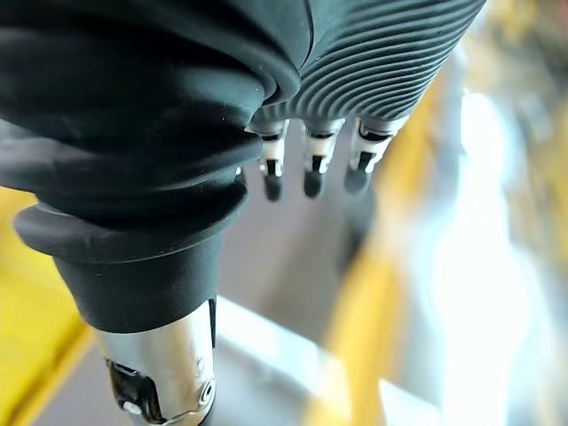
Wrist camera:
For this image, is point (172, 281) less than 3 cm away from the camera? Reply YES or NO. NO
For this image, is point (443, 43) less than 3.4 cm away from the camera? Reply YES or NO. NO
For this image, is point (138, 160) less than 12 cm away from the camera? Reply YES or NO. YES
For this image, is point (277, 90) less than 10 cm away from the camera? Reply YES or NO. YES
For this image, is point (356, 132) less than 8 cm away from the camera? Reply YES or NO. NO
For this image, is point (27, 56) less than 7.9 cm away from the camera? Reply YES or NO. YES
